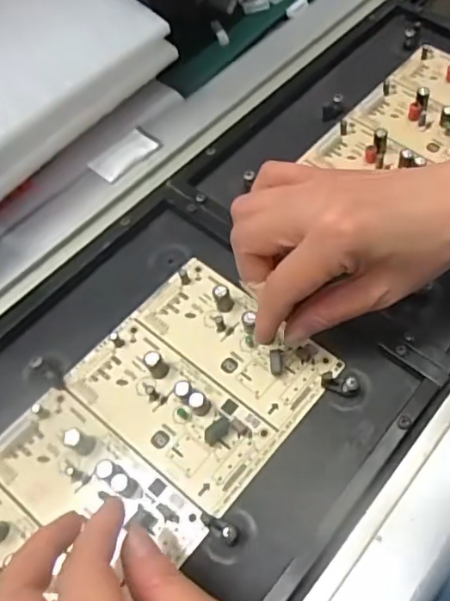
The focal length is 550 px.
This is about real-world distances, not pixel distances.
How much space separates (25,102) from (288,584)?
1.038 ft

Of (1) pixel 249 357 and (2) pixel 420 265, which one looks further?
(1) pixel 249 357

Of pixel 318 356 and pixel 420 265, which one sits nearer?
pixel 420 265

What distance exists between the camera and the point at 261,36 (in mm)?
483

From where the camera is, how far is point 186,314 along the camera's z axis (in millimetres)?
360

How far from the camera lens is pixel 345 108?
1.409 feet

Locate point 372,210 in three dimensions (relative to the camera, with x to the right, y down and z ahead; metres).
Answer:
(0.070, -0.041, 0.249)

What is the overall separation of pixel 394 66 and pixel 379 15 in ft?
0.185

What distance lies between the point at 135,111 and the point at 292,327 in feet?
0.749

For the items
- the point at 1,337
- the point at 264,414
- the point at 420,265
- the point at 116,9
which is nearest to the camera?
the point at 420,265

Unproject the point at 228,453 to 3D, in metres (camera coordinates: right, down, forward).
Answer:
(0.005, 0.085, 0.310)

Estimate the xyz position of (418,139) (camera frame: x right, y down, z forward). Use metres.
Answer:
(0.151, -0.124, 0.408)

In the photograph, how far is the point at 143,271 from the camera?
38.2 cm

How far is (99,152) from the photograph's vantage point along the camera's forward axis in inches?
16.51

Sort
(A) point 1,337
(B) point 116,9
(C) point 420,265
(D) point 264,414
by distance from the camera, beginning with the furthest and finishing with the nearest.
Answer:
(B) point 116,9 → (A) point 1,337 → (D) point 264,414 → (C) point 420,265

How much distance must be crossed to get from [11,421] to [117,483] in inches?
3.20

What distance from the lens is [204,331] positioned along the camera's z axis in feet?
1.154

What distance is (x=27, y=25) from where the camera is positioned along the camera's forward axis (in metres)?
0.399

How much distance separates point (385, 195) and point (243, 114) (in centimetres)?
21.3

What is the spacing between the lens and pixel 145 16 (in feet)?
1.313

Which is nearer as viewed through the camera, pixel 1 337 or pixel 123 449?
pixel 123 449

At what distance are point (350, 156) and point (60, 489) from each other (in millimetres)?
292

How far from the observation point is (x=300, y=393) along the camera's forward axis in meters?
0.321
